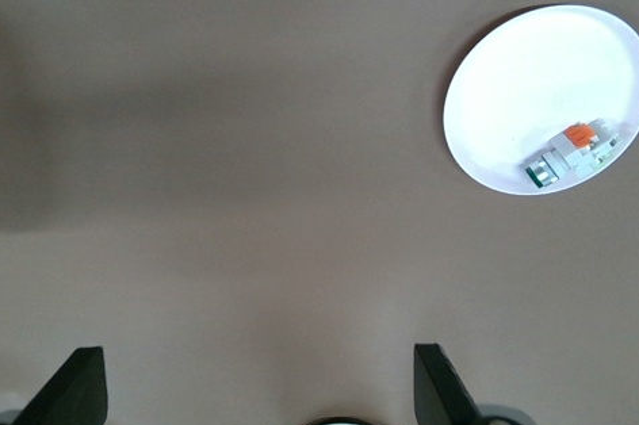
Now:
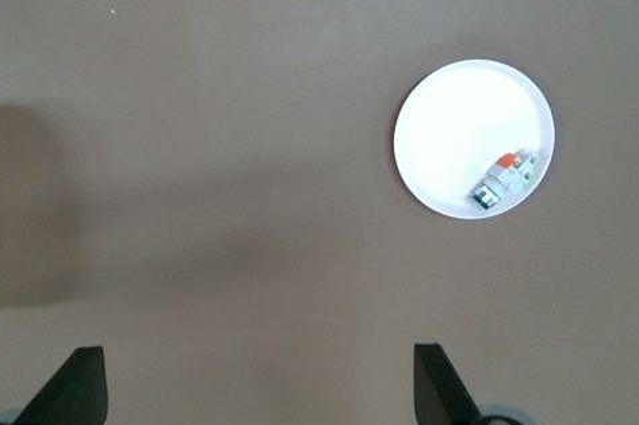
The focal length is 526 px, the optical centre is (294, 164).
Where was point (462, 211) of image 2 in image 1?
[507, 183]
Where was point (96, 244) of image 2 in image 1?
[72, 174]
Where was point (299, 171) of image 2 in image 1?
[322, 116]
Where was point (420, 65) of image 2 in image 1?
[500, 0]
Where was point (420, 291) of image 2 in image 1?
[440, 255]
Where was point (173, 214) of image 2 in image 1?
[164, 150]
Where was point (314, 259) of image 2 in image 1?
[327, 213]
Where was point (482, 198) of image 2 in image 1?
[537, 175]
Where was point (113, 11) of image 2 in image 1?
out of view
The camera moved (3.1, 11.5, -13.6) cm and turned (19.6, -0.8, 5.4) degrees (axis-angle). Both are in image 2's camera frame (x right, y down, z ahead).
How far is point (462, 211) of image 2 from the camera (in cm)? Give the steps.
Same point in image 1: (507, 183)
Lens distortion: small
With the camera's turn undone = (507, 183) rotated by (-19.6, 0.8, -5.4) degrees = (540, 350)
Disparity in y = 350 - 211 = 139 px
Pixels from centre = 350 - 164 = 186 px
Depth = (focal length · move down - pixels from centre · move ahead) / disparity = (526 · 11.5 - 186 · (-13.6)) / 139 = (6049 - (-2529.6)) / 139 = 8578.6 / 139 = 61.7 cm
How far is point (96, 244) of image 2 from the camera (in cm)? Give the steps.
Same point in image 1: (72, 174)
Lens distortion: small
With the camera's turn undone = (72, 174) rotated by (-19.6, 0.8, -5.4) degrees = (75, 385)
Disparity in y = 385 - 244 = 141 px
Pixels from centre = 385 - 164 = 221 px
Depth = (focal length · move down - pixels from centre · move ahead) / disparity = (526 · 11.5 - 221 · (-13.6)) / 141 = (6049 - (-3005.6)) / 141 = 9054.6 / 141 = 64.2 cm
